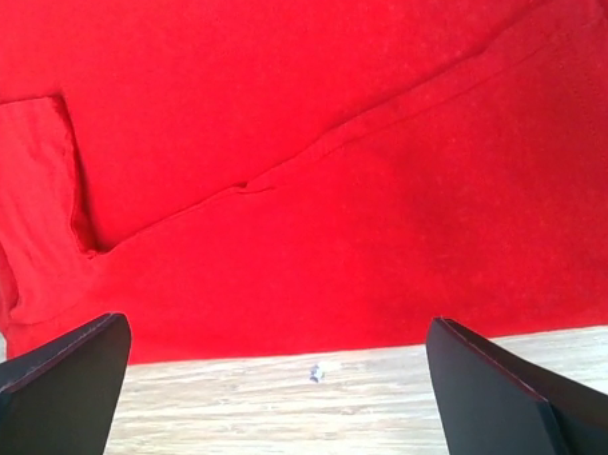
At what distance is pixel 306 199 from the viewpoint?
0.978ft

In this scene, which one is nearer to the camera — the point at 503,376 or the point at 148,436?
the point at 503,376

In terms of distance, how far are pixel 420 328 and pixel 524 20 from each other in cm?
15.2

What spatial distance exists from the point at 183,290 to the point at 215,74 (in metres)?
0.15

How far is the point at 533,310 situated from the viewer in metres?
0.24

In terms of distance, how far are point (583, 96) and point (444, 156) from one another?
0.200ft

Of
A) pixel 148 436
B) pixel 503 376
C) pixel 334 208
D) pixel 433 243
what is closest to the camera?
pixel 503 376

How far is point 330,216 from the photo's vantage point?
292 millimetres

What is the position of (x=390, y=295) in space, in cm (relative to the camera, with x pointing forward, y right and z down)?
(28.2, 4.7, 3.7)

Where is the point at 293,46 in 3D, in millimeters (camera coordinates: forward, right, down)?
(285, -6, -97)

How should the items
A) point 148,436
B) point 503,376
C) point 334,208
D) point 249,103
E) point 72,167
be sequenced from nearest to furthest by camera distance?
point 503,376
point 334,208
point 249,103
point 72,167
point 148,436

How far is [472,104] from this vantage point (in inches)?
9.36

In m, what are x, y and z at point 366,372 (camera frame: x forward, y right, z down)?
(0.305, 0.037, 0.086)

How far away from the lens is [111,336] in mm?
130

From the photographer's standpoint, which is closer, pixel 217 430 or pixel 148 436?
pixel 217 430

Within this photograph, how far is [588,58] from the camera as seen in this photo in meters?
0.21

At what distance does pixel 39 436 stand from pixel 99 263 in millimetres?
351

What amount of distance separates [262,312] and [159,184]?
11.8cm

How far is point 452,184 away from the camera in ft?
0.82

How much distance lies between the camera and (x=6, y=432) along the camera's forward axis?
0.262ft

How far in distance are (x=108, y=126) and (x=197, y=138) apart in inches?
3.59

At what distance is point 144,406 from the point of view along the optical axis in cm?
44.8

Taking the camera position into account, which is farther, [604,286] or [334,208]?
[334,208]
